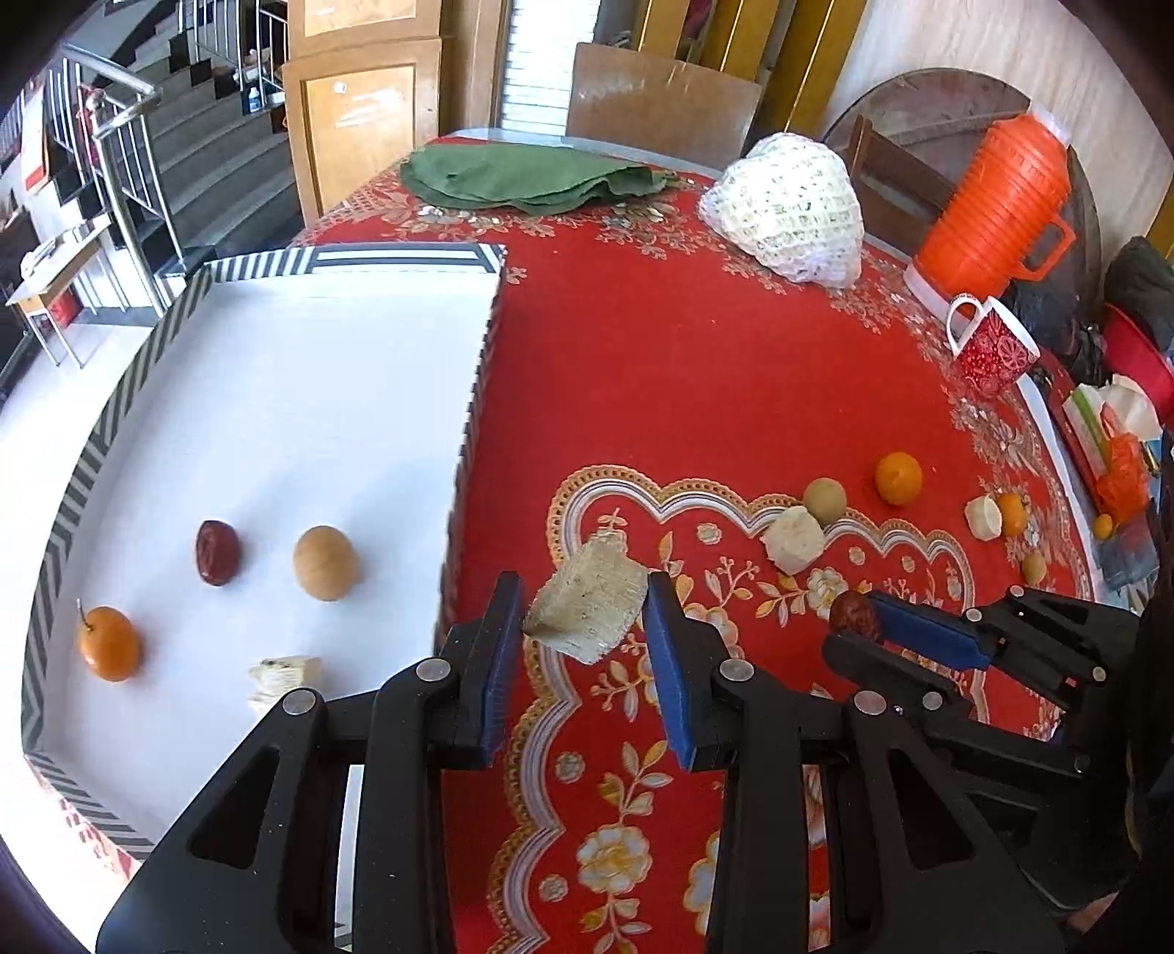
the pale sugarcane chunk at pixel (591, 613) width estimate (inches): 1.2
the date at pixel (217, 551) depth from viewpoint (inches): 5.5
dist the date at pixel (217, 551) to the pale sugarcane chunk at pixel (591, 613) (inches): 6.1
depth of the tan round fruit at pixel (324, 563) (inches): 5.6
